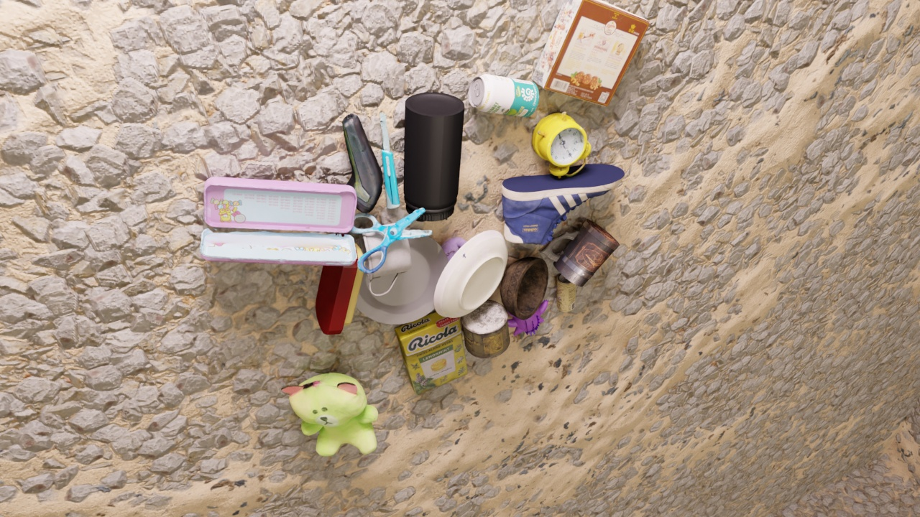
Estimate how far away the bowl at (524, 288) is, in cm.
125.3
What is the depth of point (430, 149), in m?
0.959
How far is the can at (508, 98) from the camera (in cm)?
100.2
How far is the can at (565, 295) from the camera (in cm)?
134.9
